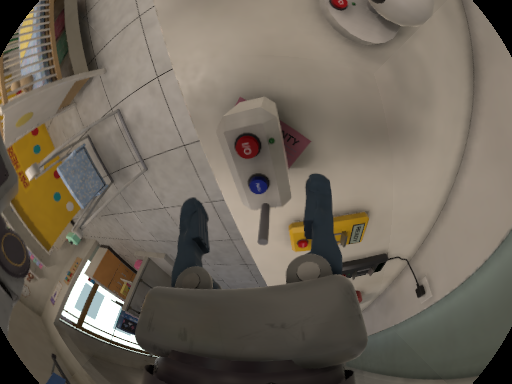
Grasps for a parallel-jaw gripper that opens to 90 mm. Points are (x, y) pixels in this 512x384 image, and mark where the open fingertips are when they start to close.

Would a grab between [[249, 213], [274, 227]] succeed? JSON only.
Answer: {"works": true}

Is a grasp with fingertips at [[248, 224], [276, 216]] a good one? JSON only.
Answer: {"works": false, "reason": "off_balance"}

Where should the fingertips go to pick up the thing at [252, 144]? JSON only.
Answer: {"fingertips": [[221, 164], [294, 151]]}

